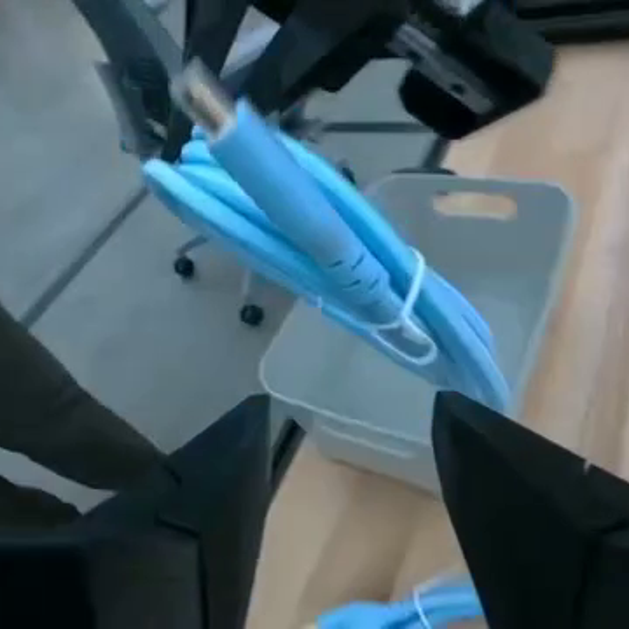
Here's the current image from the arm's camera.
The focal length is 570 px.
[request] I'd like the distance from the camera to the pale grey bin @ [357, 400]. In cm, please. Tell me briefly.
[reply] 39.6 centimeters.
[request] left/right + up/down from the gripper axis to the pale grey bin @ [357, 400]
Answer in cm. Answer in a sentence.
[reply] Move the gripper 3.1 centimeters right and 13.8 centimeters down.
